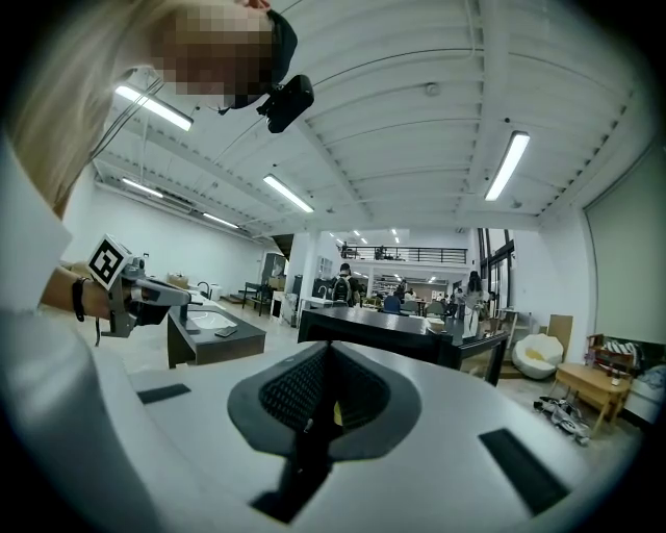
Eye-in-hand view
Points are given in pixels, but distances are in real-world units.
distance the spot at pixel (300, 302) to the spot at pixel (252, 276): 9 ft
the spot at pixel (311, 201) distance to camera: 13 ft
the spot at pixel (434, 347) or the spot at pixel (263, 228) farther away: the spot at pixel (263, 228)
